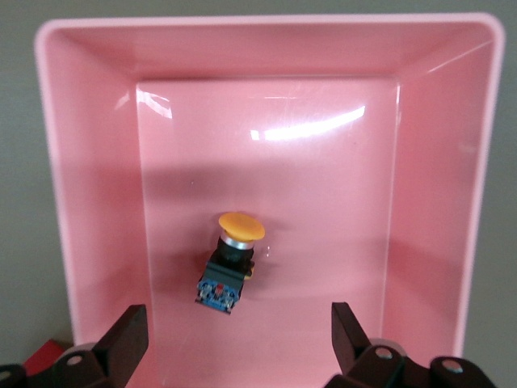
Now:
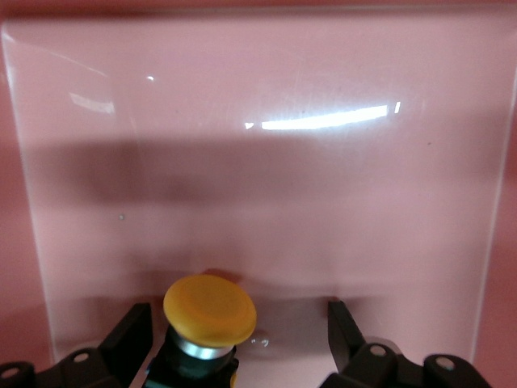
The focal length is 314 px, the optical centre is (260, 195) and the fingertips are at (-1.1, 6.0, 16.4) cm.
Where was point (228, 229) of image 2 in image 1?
[250, 190]
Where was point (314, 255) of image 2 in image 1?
[295, 204]
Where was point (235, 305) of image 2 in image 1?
[254, 224]
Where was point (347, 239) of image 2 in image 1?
[312, 195]
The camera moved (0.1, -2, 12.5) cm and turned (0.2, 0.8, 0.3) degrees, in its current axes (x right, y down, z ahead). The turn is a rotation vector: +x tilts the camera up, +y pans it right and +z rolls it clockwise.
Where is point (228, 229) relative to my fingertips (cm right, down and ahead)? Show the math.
In image 1: (250, 190)
Lens distortion: small
Corrected for the turn = (250, 190) rotated by (-0.2, -0.8, -0.3) degrees = (246, 191)
Parallax in y = 191 − 229 = -38 px
Pixels from centre = 191 − 195 = -4 px
Depth = (focal length × move down − pixels from centre × move ahead) / parallax = (314 × (-2) − (-4) × 12.5) / (-38) = (-628 − (-50)) / (-38) = -578 / (-38) = 15.2 cm
Right of the camera = (x − centre x) × depth / focal length = (228 − 260) × 15.2 / 314 = -1.5 cm
Down from the camera = (y − centre y) × depth / focal length = (229 − 195) × 15.2 / 314 = 1.6 cm
From the fingertips = (right, down, depth) − fingertips = (-1.5, 1.6, 15.2) − (-1.1, 6.0, 16.4) = (-0.4, -4.4, -1.2) cm
Between the fingers? no
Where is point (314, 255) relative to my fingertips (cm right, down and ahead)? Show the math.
In image 1: (295, 204)
Lens distortion: small
Corrected for the turn = (295, 204) rotated by (-0.2, -0.8, -0.3) degrees = (291, 205)
Parallax in y = 205 − 255 = -50 px
Pixels from centre = 205 − 195 = 10 px
Depth = (focal length × move down − pixels from centre × move ahead) / parallax = (314 × (-2) − 10 × 12.5) / (-50) = (-628 − 125) / (-50) = -753 / (-50) = 15.1 cm
Right of the camera = (x − centre x) × depth / focal length = (314 − 260) × 15.1 / 314 = 2.6 cm
Down from the camera = (y − centre y) × depth / focal length = (255 − 195) × 15.1 / 314 = 2.9 cm
From the fingertips = (right, down, depth) − fingertips = (2.6, 2.9, 15.1) − (-1.1, 6.0, 16.4) = (3.7, -3.1, -1.3) cm
Between the fingers? no
